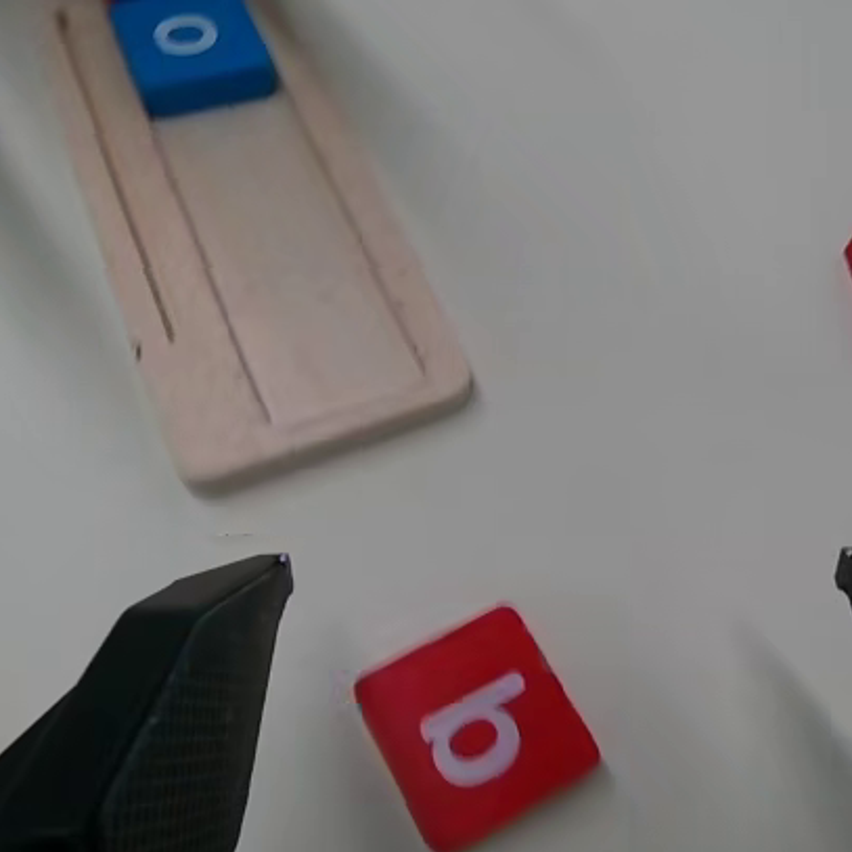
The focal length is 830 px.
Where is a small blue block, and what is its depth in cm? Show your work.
Location: (195, 53)
Edges: (128, 63), (259, 36)
Span in the image = sqrt((259 - 128)^2 + (63 - 36)^2) = 134 px
True span ≈ 3.0 cm
Depth = focal length * true span / span in the image = 830 * 3.0 / 134 = 18.6 cm
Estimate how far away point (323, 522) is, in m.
0.16
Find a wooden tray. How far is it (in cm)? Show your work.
Location: (289, 329)
Edges: (105, 255), (367, 166)
Span in the image = sqrt((367 - 105)^2 + (255 - 166)^2) = 277 px
True span ≈ 6.0 cm
Depth = focal length * true span / span in the image = 830 * 6.0 / 277 = 18.0 cm
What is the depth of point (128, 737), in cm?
6.2
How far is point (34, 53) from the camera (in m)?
0.20
